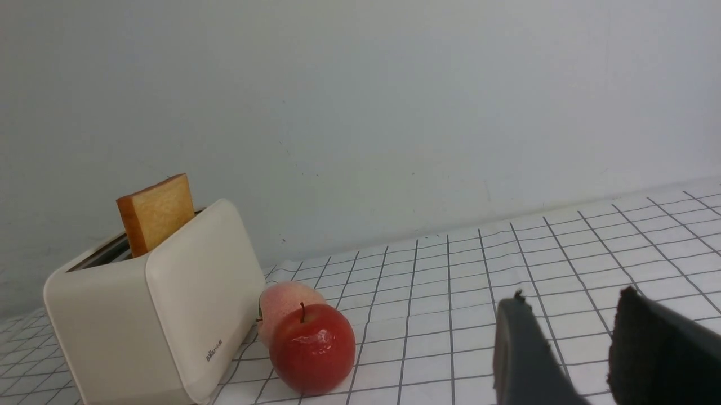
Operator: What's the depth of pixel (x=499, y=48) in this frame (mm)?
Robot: Around 696 millimetres
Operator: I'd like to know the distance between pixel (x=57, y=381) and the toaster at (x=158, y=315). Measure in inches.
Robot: Around 11.8 inches
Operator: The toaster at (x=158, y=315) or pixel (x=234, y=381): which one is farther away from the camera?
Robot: Pixel (x=234, y=381)
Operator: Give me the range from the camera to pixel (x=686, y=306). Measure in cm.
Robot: Around 46.4 centimetres
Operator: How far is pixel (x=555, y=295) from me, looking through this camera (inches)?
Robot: Around 21.3 inches
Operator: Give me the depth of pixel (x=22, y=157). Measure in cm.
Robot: Around 84.3 centimetres
